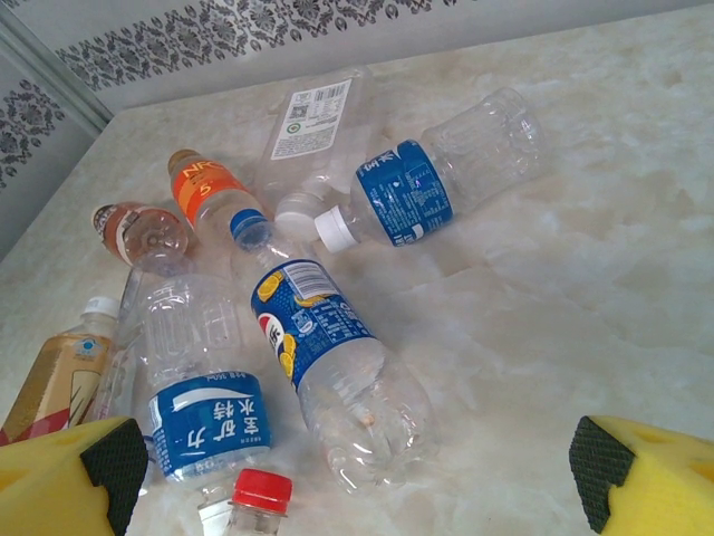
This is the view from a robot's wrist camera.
Along the approach vector, what's the offset from the TCP to the red-capped bottle @ (262, 489)?
1: 8.4 centimetres
2: 4.4 centimetres

1

Would the gripper still be short of the blue-labelled bottle @ (324, 346) after advancing 9 centimetres in the direction it points?
1: No
2: Yes

2

Is the red-capped bottle @ (262, 489) left or right of the gripper, and by how much?
1: 4.8 centimetres to the left
2: 4.8 centimetres to the right

1

Sideways move to line up with the blue-labelled bottle @ (324, 346), please.

1.8 centimetres to the left

